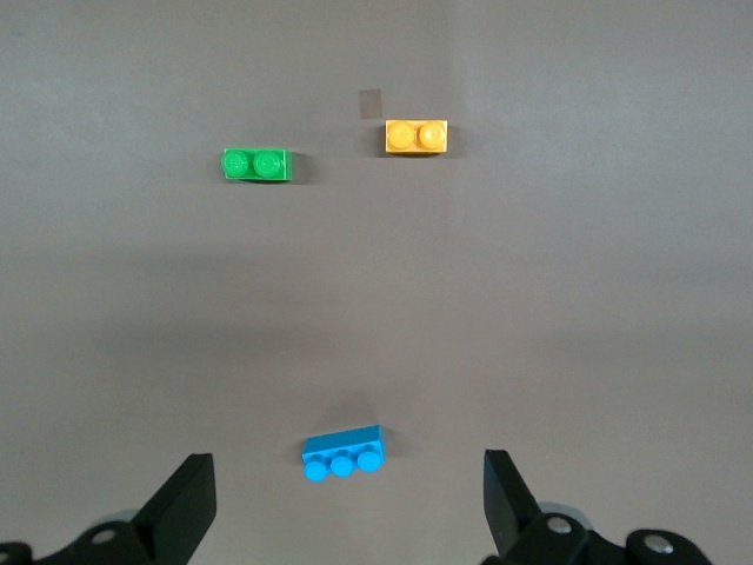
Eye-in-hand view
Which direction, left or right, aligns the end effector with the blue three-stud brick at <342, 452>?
left
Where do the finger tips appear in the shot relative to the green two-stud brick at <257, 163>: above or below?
Below.
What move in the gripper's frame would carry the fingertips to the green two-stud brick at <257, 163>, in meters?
0.114 to the left; 0.161 up; 0.308 forward
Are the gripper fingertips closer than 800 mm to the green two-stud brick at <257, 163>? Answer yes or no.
Yes.
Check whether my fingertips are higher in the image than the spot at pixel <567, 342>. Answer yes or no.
No.
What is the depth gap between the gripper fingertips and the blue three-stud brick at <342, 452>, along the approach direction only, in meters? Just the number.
0.364
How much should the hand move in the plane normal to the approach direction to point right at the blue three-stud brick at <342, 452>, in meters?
0.035 to the left; 0.167 down
